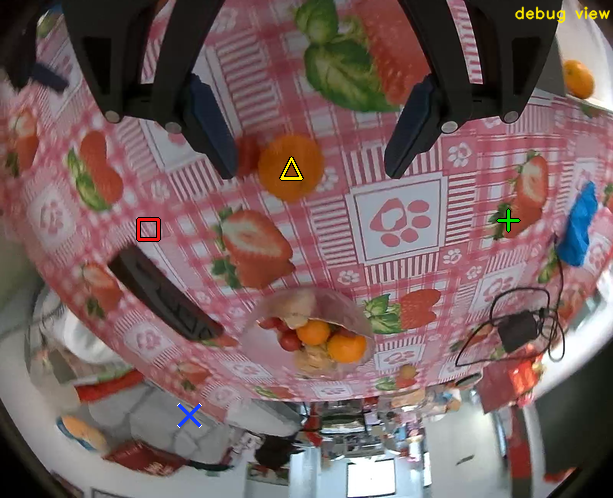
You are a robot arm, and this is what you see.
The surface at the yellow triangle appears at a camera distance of 4.6in.
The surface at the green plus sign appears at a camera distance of 6.2in.
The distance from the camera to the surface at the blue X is 48.2in.
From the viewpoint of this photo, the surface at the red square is 7.1in away.
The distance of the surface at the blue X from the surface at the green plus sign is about 81.5in.
